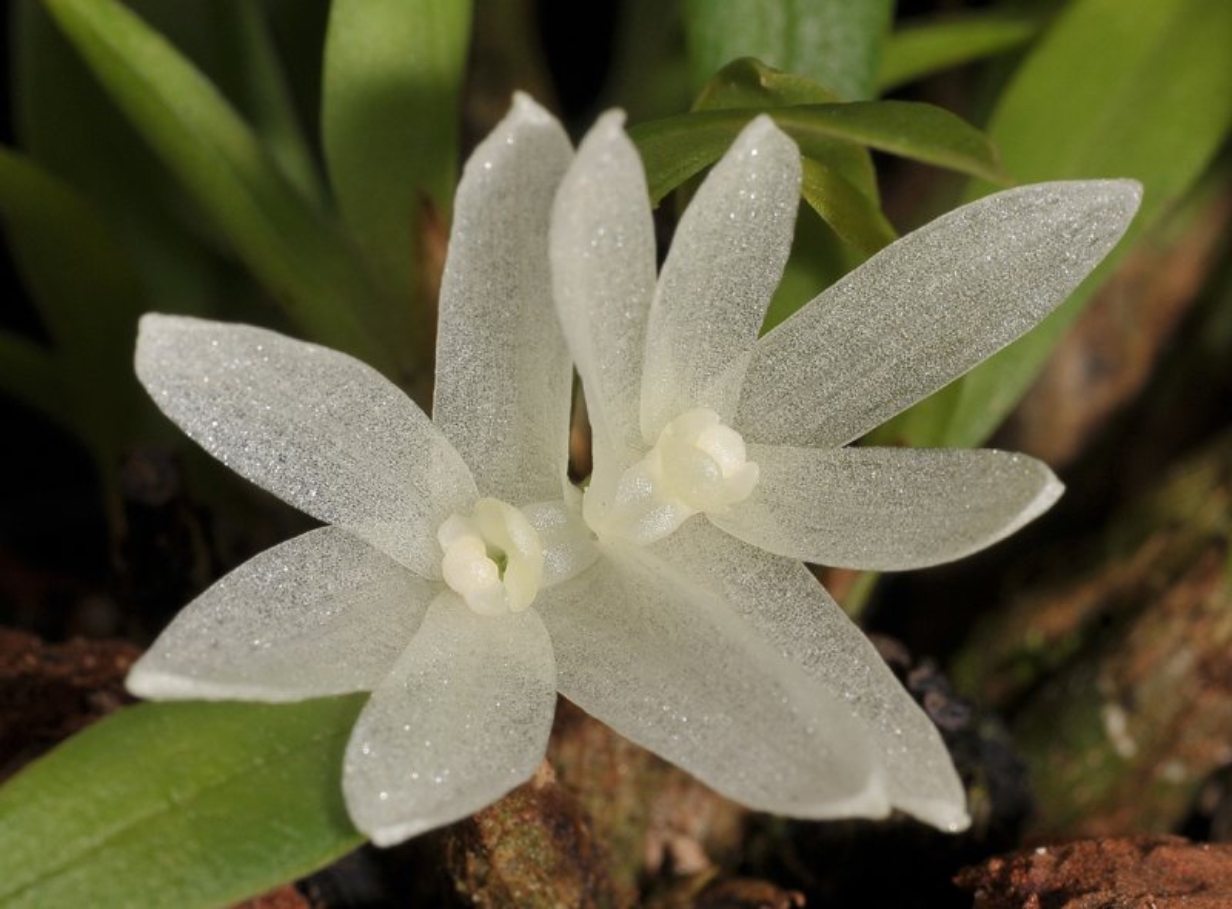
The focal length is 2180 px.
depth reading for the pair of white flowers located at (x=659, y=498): 5 cm.
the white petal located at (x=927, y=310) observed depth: 5 cm.
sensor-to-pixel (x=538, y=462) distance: 5 cm.
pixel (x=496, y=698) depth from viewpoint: 5 cm.
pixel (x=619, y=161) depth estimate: 5 cm.
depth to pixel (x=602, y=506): 5 cm.
